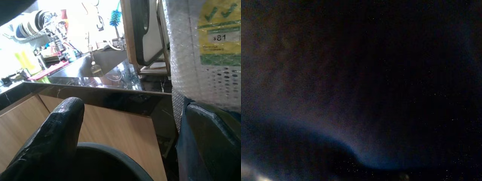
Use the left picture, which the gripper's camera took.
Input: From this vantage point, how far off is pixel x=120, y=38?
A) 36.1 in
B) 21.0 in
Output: A
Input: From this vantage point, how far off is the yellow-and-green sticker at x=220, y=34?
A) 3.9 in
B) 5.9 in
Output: B
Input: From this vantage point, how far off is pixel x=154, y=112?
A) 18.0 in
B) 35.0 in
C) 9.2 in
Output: A
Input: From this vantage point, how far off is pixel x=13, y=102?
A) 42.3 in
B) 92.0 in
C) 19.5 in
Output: A
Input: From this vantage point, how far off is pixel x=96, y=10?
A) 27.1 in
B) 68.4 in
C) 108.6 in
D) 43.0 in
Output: D
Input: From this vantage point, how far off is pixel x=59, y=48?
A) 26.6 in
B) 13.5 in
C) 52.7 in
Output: C
